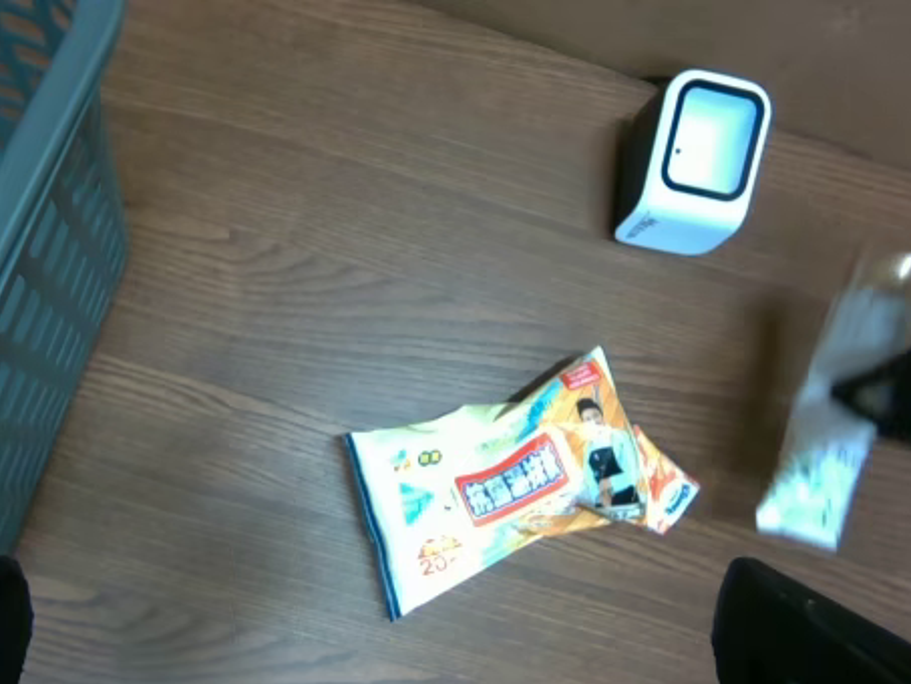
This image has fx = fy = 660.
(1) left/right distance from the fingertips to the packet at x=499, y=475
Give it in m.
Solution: right by 0.100 meters
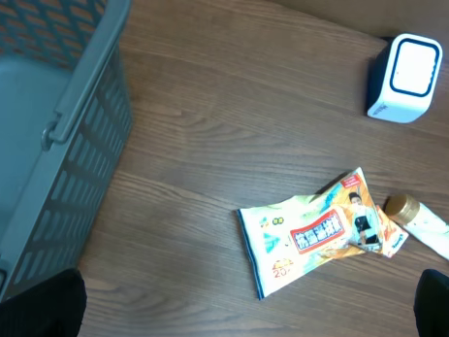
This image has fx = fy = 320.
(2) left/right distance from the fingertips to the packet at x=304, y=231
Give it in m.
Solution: right by 0.090 meters
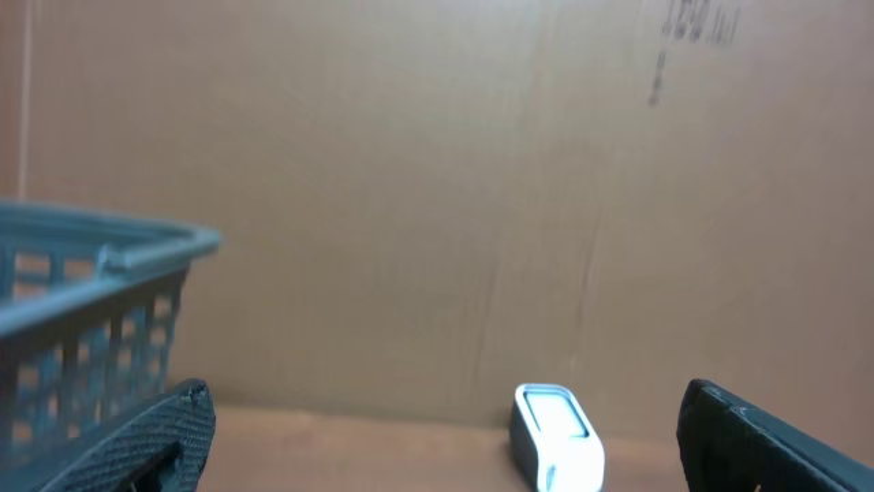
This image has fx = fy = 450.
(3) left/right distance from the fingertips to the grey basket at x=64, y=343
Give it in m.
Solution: left by 0.165 meters
